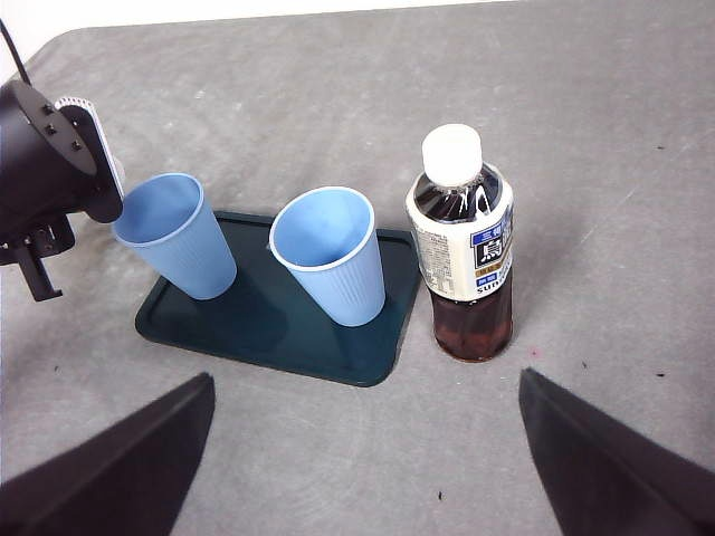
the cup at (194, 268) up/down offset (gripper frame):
down: 9 centimeters
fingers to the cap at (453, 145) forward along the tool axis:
16 centimeters
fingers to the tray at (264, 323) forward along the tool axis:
31 centimeters
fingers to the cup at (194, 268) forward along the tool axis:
32 centimeters
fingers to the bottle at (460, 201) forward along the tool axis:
17 centimeters
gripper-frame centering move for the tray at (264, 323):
left: 10 centimeters, then down: 15 centimeters
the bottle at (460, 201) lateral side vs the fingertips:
right
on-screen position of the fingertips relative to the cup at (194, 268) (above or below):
below
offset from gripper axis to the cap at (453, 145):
right: 4 centimeters, then up: 4 centimeters
